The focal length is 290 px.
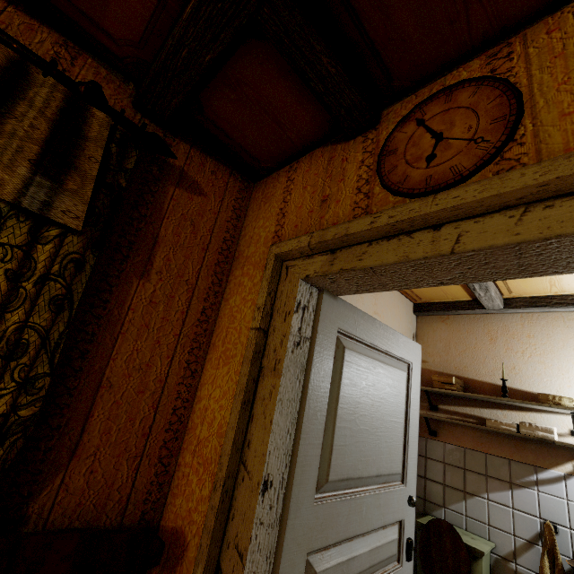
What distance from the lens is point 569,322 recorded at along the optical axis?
8.41ft

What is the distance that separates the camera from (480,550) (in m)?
2.21

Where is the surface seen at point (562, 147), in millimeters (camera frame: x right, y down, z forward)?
(695, -352, 724)

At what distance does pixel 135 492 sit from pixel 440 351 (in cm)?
309

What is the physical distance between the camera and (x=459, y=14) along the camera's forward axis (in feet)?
3.09

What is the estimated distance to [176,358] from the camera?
1.42 metres

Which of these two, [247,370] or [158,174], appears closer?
[247,370]

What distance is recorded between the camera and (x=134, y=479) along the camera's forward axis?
1242 millimetres

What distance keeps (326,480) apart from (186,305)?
102cm

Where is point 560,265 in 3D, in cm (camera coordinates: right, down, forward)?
(72, -6, 76)

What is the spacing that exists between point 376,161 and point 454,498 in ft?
10.3

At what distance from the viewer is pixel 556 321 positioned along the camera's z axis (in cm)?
263

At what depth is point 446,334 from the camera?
3234 millimetres

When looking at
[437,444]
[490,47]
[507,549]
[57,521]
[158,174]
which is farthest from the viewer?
[437,444]

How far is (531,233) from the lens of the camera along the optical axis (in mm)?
694

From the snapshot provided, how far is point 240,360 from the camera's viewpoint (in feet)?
4.33

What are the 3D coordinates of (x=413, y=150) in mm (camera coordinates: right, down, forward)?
(464, -500, 1050)

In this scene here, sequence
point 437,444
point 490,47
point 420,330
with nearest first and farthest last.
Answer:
1. point 490,47
2. point 437,444
3. point 420,330

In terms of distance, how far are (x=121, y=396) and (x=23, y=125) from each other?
3.47 ft

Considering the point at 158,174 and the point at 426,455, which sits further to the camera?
the point at 426,455

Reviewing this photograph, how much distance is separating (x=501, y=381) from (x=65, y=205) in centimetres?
353

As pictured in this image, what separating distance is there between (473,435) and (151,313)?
3.08 metres

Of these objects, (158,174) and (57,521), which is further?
(158,174)
